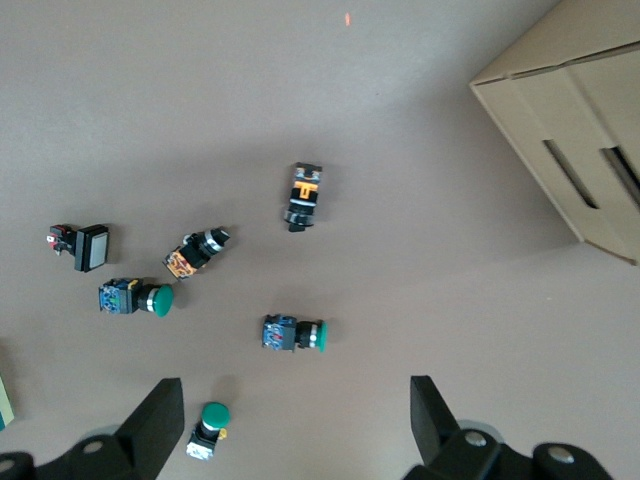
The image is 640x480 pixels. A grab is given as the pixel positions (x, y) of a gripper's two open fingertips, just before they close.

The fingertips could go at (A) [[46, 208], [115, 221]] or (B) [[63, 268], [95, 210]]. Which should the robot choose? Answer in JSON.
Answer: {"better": "B", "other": "slips"}

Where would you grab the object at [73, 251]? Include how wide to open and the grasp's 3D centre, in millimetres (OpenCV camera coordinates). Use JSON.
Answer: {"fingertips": [[45, 236], [113, 250]], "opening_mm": 79, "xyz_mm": [-288, 2, 456]}

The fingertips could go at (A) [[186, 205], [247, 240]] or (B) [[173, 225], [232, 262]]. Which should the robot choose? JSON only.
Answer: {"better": "B", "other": "slips"}

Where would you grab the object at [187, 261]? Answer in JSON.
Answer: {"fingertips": [[180, 230], [217, 264]]}

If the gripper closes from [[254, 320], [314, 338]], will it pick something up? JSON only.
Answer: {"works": false, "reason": "finger_hits_object"}

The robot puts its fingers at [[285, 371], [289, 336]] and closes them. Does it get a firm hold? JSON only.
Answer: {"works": false, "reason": "finger_hits_object"}

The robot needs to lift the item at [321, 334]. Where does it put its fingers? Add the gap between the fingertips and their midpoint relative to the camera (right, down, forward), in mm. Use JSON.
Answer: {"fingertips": [[293, 301], [295, 356]], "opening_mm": 80, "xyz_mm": [-36, 112, 493]}

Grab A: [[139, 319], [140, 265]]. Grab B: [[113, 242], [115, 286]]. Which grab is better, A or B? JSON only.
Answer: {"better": "A", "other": "finger_hits_object"}

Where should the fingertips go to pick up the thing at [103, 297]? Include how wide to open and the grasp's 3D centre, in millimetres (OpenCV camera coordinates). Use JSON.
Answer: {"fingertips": [[139, 271], [141, 313]], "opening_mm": 57, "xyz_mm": [-225, 63, 476]}

